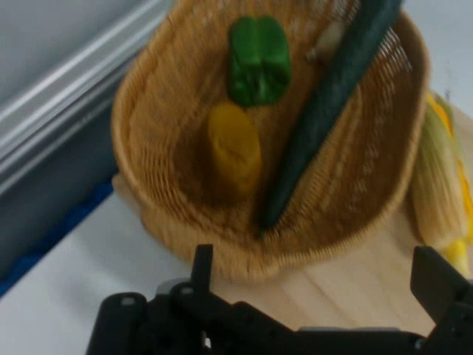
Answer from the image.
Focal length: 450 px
I'd like to know the width of the yellow pepper at (x=234, y=151).
1. 1 cm 2. 4 cm 3. 2 cm
-> 2
The length of the yellow pepper at (x=234, y=151) is what?
1. 9 cm 2. 5 cm
-> 1
What would a ruler say the green pepper at (x=258, y=59) is, lengthwise?
1. 19 cm 2. 79 cm 3. 9 cm 4. 39 cm
-> 3
If you stretched a string from the green pepper at (x=258, y=59) straight to the basket at (x=185, y=214), how long would it be?
1. 25 cm 2. 17 cm
-> 2
